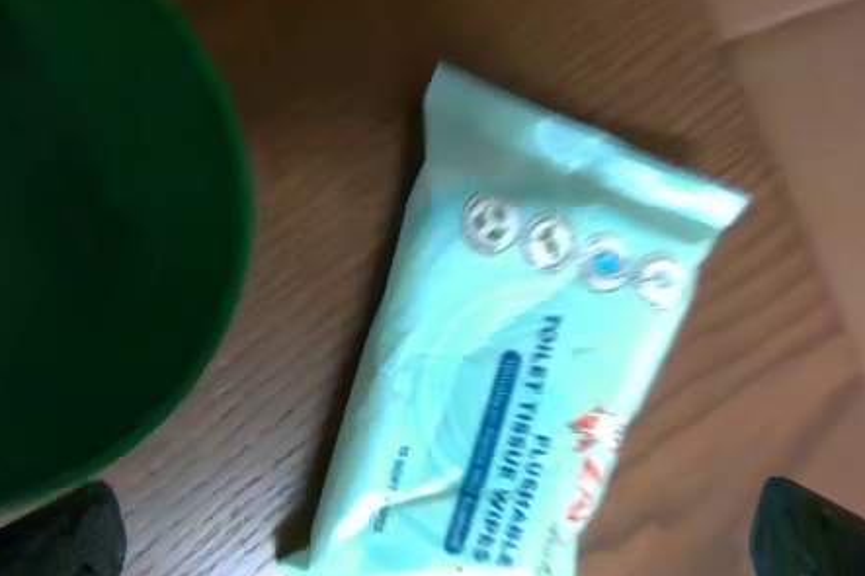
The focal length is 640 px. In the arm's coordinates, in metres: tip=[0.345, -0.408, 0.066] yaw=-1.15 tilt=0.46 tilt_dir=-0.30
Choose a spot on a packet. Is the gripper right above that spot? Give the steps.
Packet: pixel (559, 229)
Where the gripper would land: (348, 427)
Offset right in the image ≈ 0.051 m
Offset up in the image ≈ 0.047 m
Image right, in the arm's axes = (cos(yaw), sin(yaw)) = (cos(-1.15), sin(-1.15)) = (0.408, -0.913)
Image up, in the arm's axes = (-sin(yaw), cos(yaw)) = (0.913, 0.408)
Move = offset right · image right + offset up · image up = 0.051 · (0.408, -0.913) + 0.047 · (0.913, 0.408) = (0.064, -0.027) m
New position = tip + move = (0.345, -0.408) + (0.064, -0.027) = (0.409, -0.435) m
Length of the move = √(0.064² + (-0.027)²) = 0.069 m
Lined up (within 0.02 m)? 0.069 ≥ 0.02, so no
